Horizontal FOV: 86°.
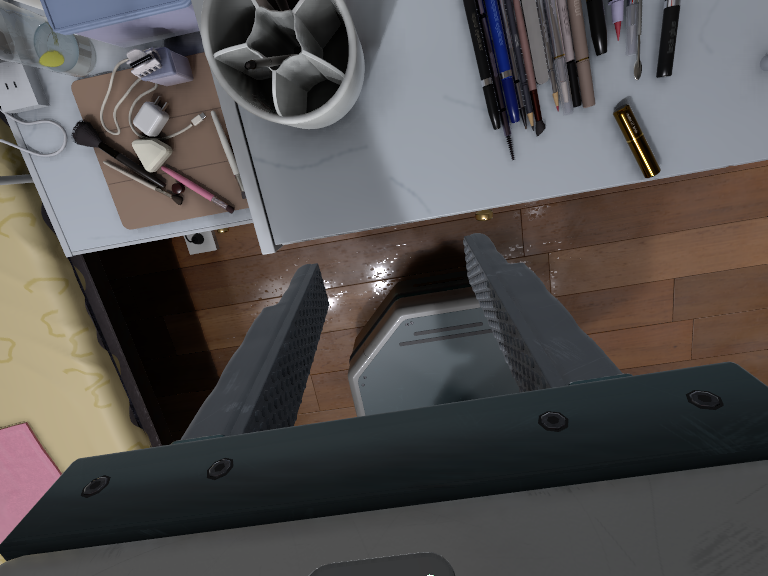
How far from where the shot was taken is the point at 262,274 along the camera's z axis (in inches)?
49.37

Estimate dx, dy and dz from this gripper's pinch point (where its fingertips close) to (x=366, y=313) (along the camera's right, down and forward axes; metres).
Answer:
(-0.059, 0.087, 1.075)

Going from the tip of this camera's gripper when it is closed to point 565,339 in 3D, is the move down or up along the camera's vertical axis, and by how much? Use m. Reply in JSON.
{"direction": "down", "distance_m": 0.022}

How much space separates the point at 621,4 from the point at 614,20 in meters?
0.012

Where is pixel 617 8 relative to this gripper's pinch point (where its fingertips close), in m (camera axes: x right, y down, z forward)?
(0.200, -0.238, 0.155)

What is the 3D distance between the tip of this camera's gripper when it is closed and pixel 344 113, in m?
0.240

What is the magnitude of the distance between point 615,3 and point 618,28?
0.020m

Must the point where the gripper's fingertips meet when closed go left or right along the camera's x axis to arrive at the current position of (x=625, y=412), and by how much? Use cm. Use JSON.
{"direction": "right", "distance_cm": 3.4}

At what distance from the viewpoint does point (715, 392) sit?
68 millimetres

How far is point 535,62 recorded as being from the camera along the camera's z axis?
38.5 centimetres

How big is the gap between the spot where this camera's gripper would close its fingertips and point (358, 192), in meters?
0.244

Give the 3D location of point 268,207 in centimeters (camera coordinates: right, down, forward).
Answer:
(-12.3, -8.6, 44.0)

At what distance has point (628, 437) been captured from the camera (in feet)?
0.207

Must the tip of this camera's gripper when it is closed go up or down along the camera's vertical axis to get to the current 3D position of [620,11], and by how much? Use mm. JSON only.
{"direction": "up", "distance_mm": 235}

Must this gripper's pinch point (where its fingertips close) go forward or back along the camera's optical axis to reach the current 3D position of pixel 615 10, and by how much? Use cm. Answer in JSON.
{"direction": "forward", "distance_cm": 15.7}

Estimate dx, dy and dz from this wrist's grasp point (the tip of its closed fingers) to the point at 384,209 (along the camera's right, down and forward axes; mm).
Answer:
(-5, -75, 229)

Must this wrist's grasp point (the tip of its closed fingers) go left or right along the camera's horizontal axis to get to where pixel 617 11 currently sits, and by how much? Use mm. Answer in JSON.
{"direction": "right", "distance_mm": 201}

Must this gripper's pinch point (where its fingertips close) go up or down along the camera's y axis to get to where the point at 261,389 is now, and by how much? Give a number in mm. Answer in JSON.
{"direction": "down", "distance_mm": 36}

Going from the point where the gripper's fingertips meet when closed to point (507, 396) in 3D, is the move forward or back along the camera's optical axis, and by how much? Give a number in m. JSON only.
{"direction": "back", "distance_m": 0.132}
